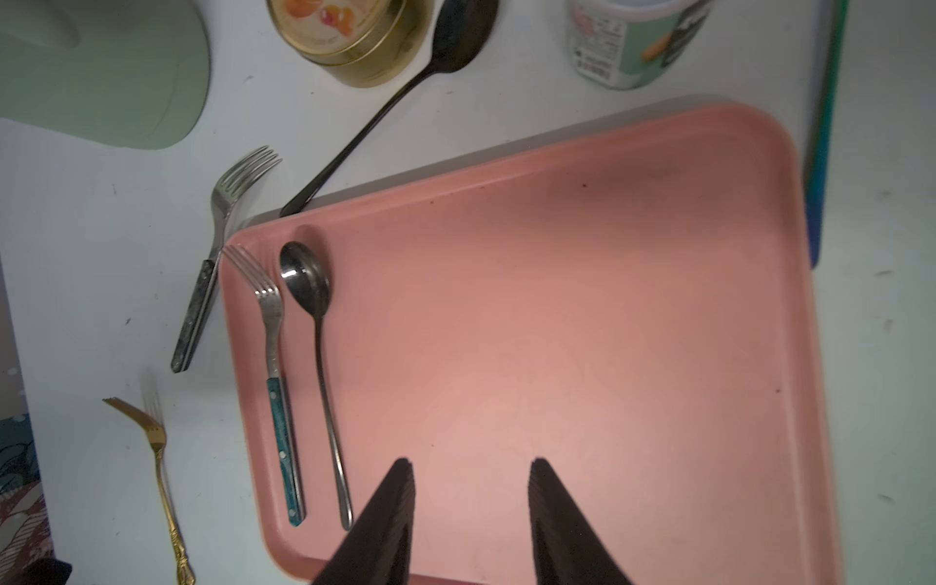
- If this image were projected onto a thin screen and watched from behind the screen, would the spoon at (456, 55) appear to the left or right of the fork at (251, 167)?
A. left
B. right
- A
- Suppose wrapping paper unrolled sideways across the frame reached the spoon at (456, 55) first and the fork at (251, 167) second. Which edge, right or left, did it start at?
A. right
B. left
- A
